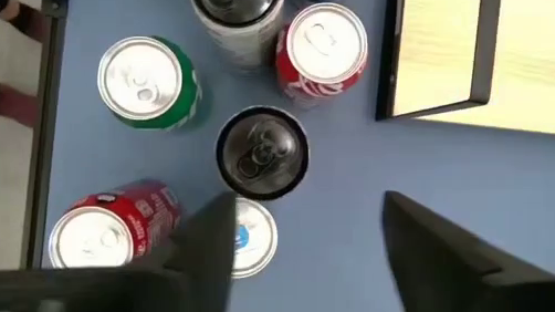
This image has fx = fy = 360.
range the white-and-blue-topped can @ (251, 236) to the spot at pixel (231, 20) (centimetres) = 12.7
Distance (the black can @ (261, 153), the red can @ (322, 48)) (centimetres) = 8.8
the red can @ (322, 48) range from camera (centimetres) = 23.5
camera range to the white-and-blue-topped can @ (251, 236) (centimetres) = 21.5
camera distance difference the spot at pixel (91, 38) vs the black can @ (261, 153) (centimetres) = 14.7
